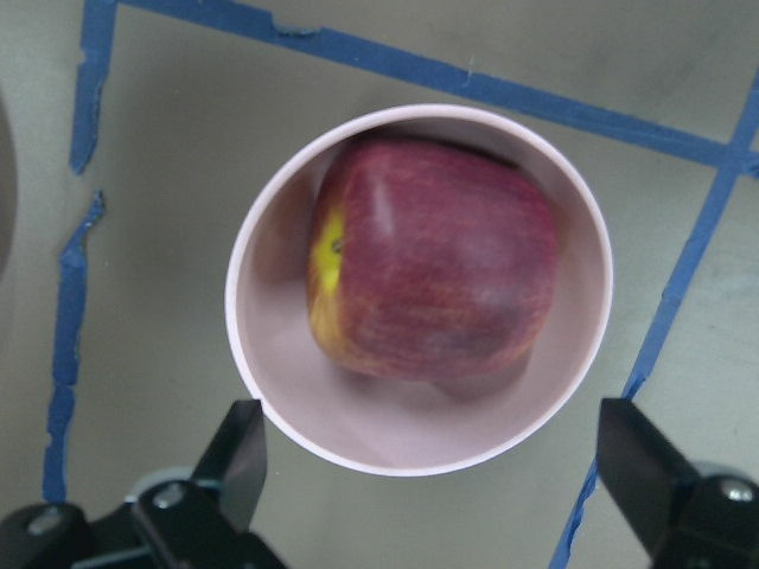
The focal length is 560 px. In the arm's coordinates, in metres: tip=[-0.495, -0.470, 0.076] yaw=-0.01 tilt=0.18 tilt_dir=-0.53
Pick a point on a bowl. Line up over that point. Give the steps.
Bowl: pixel (391, 427)
Where the gripper would land: (393, 325)
Offset right in the image ~ -0.006 m
Offset up in the image ~ -0.028 m
Image right, in the arm's axes = (cos(yaw), sin(yaw)) = (cos(-0.01), sin(-0.01)) = (1.000, -0.010)
Image up, in the arm's axes = (-sin(yaw), cos(yaw)) = (0.010, 1.000)
Move = offset right * image right + offset up * image up = -0.006 * (1.000, -0.010) + (-0.028) * (0.010, 1.000) = (-0.006, -0.028) m
New position = tip + move = (-0.495, -0.470) + (-0.006, -0.028) = (-0.501, -0.498) m
Distance to move = sqrt((-0.006)**2 + (-0.028)**2) = 0.029 m
Lined up to begin with (within 0.02 m)? 0.029 >= 0.02, so no
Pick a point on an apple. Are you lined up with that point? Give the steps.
Apple: pixel (433, 249)
Where the gripper would land: (393, 325)
Offset right in the image ~ 0.002 m
Offset up in the image ~ 0.049 m
Image right, in the arm's axes = (cos(yaw), sin(yaw)) = (cos(-0.01), sin(-0.01)) = (1.000, -0.010)
Image up, in the arm's axes = (-sin(yaw), cos(yaw)) = (0.010, 1.000)
Move = offset right * image right + offset up * image up = 0.002 * (1.000, -0.010) + 0.049 * (0.010, 1.000) = (0.002, 0.049) m
New position = tip + move = (-0.495, -0.470) + (0.002, 0.049) = (-0.493, -0.421) m
Distance to move = sqrt(0.002**2 + 0.049**2) = 0.049 m
Lined up (within 0.02 m)? 0.049 >= 0.02, so no
